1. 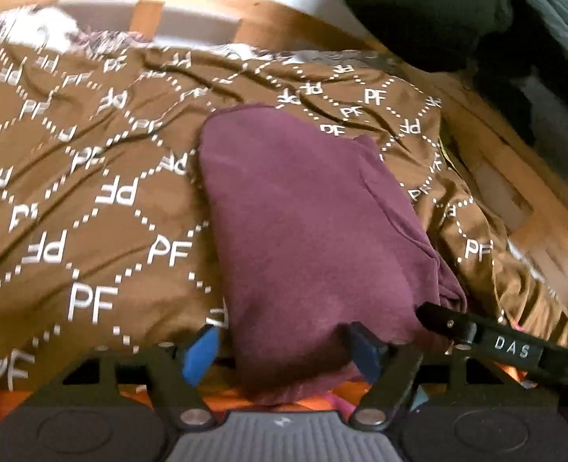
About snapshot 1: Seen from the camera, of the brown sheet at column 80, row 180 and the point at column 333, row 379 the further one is the brown sheet at column 80, row 180.
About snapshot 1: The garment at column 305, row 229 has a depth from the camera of 202 mm.
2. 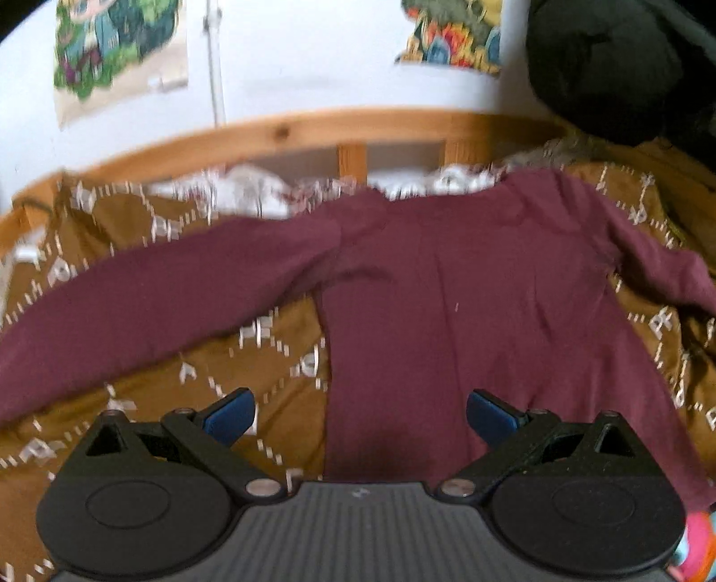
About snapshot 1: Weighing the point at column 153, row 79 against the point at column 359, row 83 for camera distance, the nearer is the point at column 153, row 79.
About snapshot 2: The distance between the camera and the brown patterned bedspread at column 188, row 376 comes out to 242 mm.
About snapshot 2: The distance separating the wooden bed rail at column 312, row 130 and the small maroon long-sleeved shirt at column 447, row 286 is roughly 308 mm.
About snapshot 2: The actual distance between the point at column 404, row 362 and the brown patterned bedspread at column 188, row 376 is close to 179 mm.
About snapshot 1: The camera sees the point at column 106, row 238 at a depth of 191 mm.
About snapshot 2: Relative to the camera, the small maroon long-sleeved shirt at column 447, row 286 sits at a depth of 342 mm.
